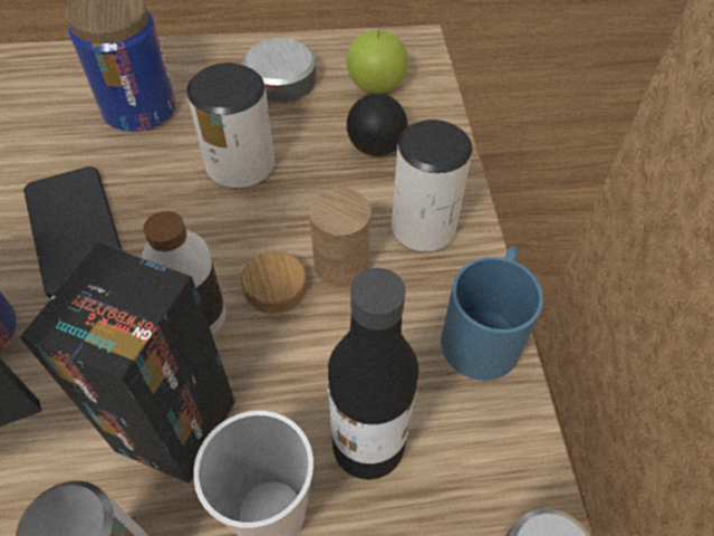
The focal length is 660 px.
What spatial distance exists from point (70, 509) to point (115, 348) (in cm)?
9.6

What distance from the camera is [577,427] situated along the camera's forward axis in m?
1.434

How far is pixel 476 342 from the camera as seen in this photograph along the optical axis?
53.0 cm

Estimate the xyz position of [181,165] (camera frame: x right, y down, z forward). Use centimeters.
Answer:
(-19.1, -11.1, 72.5)

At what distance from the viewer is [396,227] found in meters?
0.651

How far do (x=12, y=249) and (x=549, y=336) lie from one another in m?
1.219

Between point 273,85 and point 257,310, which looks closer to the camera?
point 257,310

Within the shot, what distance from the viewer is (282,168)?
72.4 cm

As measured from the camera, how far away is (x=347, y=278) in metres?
0.624

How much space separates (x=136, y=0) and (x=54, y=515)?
506 millimetres

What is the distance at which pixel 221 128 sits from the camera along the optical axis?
633mm

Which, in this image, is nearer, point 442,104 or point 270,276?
point 270,276

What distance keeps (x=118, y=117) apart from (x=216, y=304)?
0.281 metres

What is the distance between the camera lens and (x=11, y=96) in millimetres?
785

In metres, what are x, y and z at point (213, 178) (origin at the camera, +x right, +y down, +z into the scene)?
(-0.151, -0.095, 0.702)

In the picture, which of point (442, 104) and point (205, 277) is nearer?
point (205, 277)

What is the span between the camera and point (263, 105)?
0.643 meters
